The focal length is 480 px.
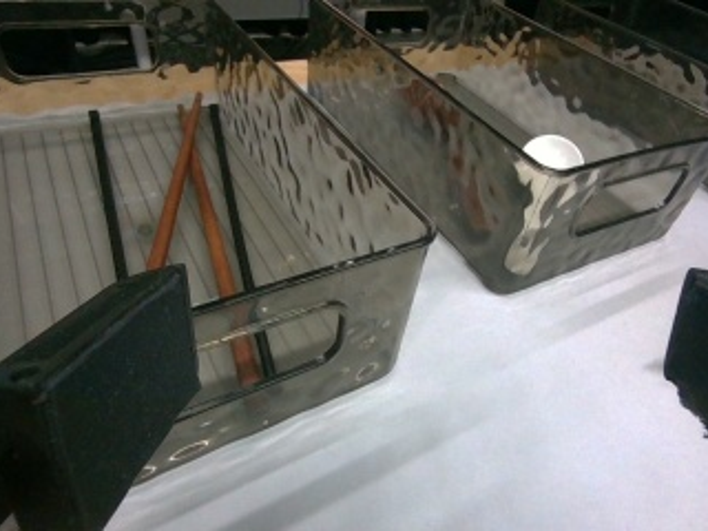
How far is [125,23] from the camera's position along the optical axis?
299 mm

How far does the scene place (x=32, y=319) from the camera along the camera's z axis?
210mm

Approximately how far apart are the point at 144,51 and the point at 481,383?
293mm

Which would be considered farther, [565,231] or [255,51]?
[255,51]

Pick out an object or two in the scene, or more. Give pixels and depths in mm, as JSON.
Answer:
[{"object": "white spoon", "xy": [554, 151], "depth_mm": 318}]

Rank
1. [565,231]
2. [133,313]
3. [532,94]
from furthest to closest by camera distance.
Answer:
[532,94], [565,231], [133,313]

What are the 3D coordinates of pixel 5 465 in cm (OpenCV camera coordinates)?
(-3.8, 2.2, 5.5)

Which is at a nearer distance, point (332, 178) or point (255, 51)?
point (332, 178)

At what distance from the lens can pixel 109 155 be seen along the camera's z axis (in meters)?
0.30

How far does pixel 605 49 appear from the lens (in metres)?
0.40

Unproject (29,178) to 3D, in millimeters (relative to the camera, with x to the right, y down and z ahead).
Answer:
(-180, -49, 278)

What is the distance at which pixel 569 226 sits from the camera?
8.98 inches

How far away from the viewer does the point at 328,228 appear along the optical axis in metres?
0.23

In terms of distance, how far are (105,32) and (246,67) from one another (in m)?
0.11

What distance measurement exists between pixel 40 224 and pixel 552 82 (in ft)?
1.13

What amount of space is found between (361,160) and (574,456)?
145 mm

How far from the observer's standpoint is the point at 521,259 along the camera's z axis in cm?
23.1

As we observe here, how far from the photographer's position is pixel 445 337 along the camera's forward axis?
0.22 metres
